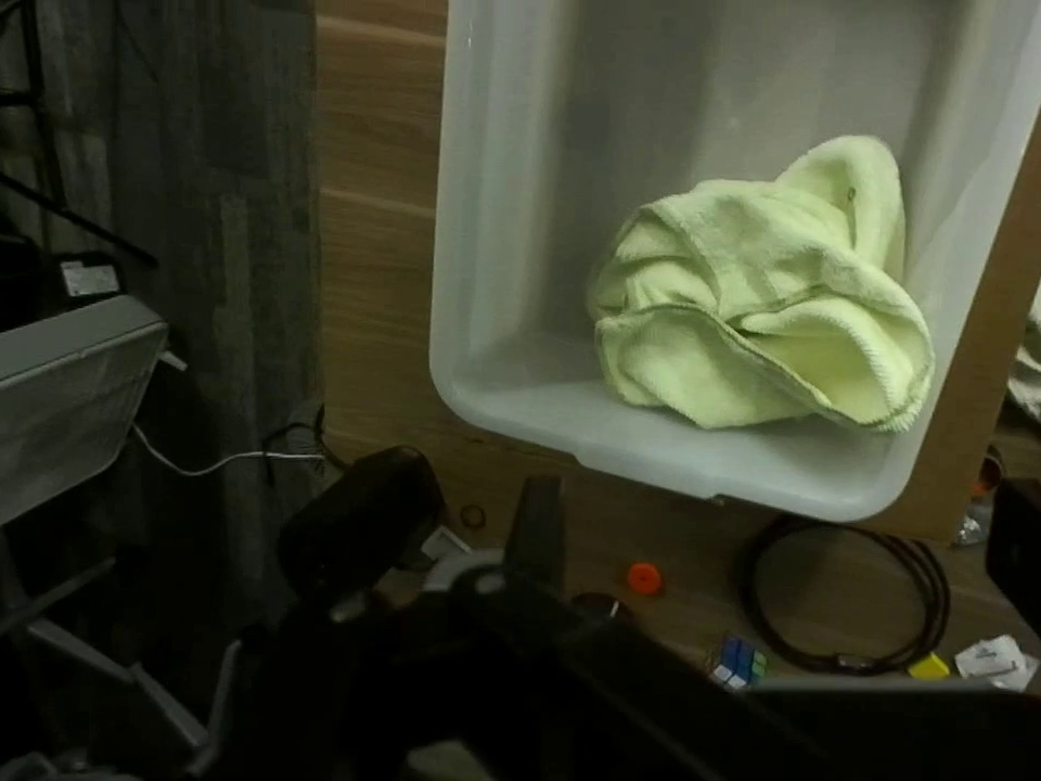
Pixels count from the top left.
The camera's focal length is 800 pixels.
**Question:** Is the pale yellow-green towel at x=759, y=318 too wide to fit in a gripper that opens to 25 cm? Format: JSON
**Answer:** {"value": false}

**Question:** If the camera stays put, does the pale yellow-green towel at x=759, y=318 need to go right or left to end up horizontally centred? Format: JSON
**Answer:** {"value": "left"}

